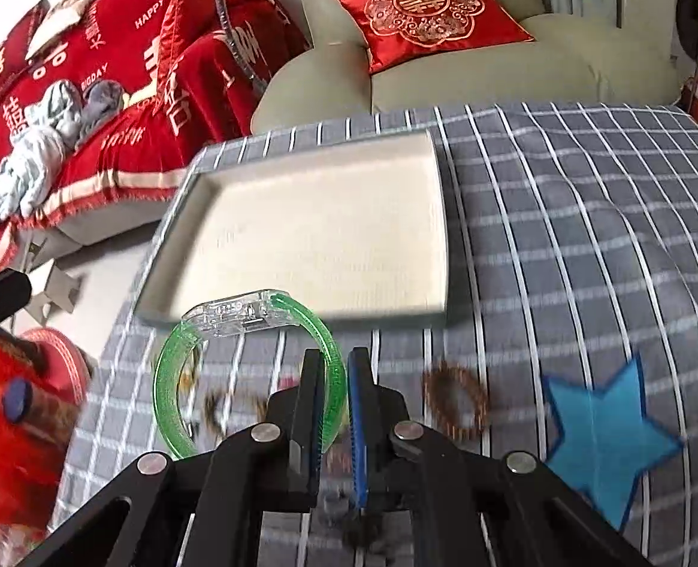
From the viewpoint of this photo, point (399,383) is 10 in away.
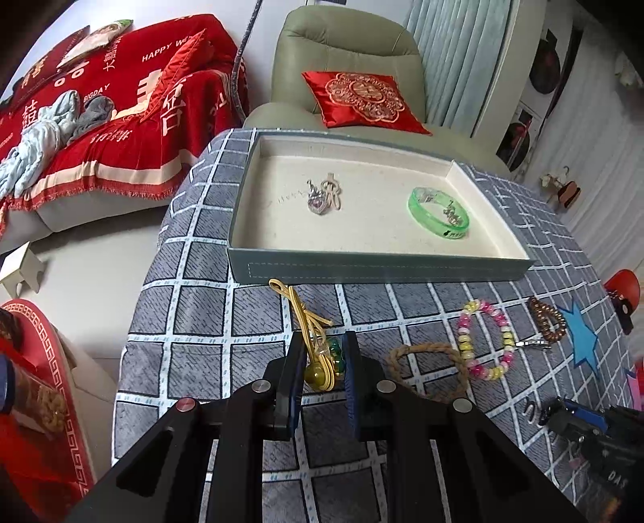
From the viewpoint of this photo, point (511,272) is 8 in away.
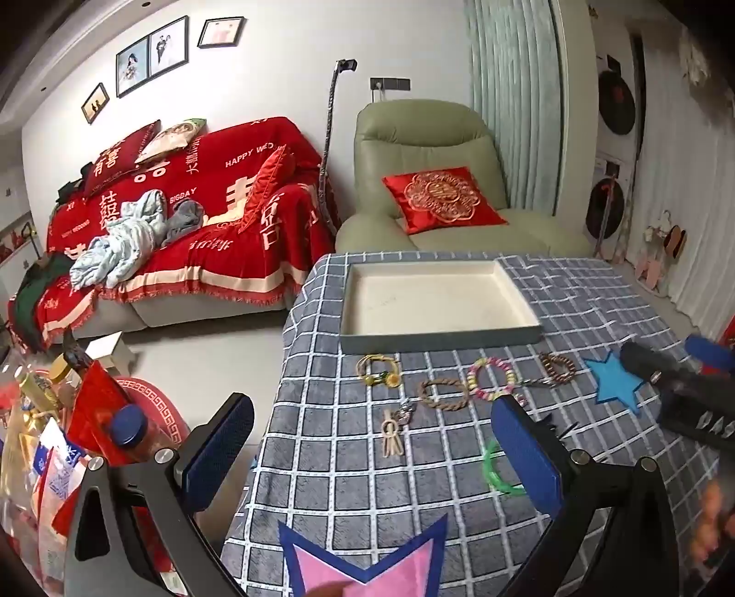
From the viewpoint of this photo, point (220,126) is 53 in away.
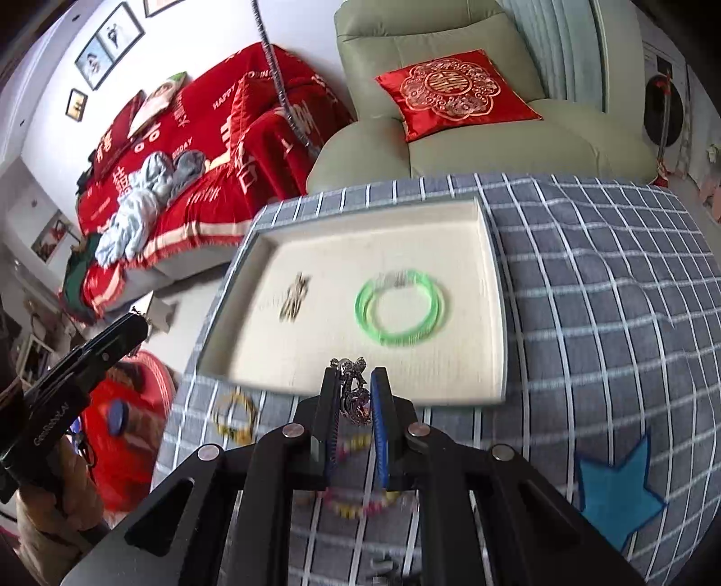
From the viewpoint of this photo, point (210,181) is 39 in away.
